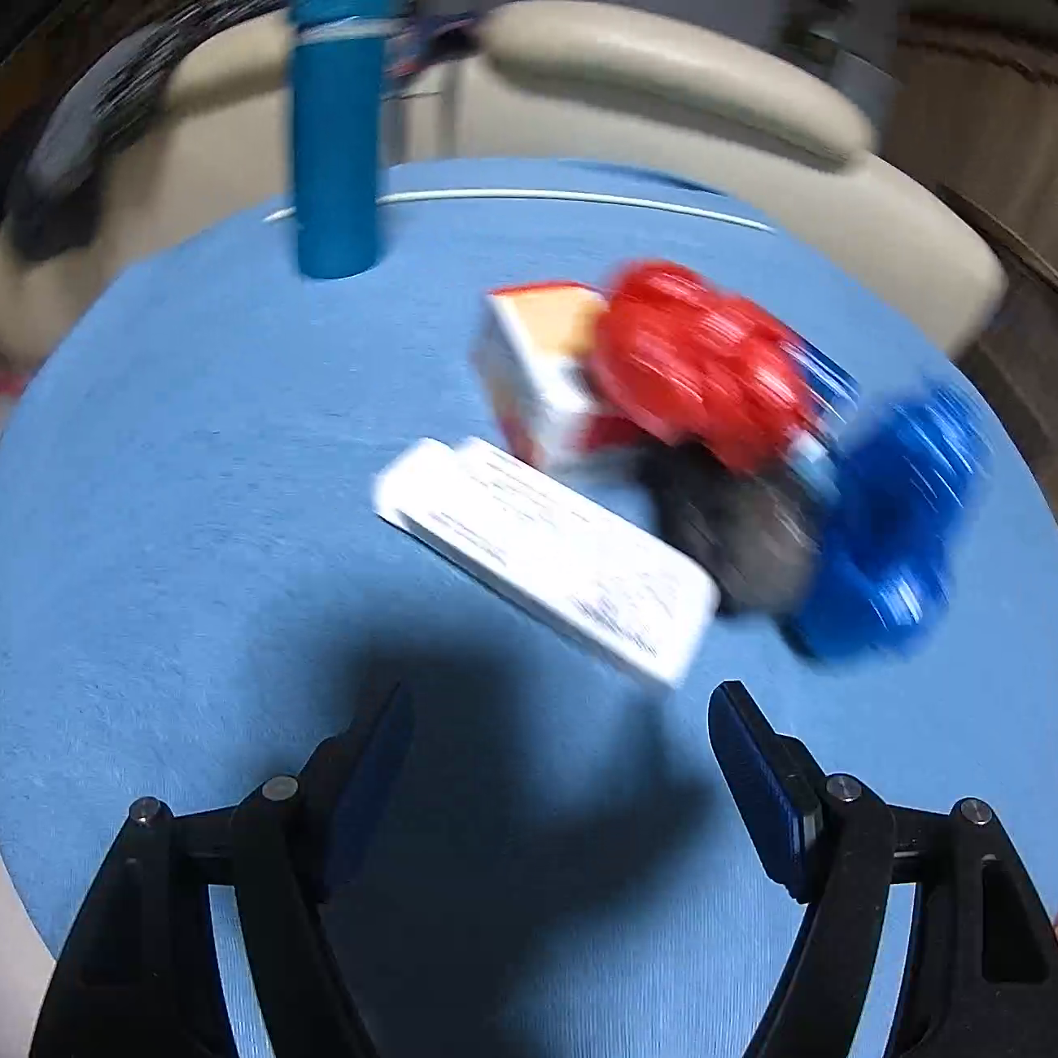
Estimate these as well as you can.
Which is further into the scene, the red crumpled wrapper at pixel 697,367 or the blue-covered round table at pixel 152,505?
The blue-covered round table.
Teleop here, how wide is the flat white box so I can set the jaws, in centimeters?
That'd be about 4.5 cm.
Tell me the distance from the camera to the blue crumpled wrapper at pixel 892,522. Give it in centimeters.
14.0 cm.
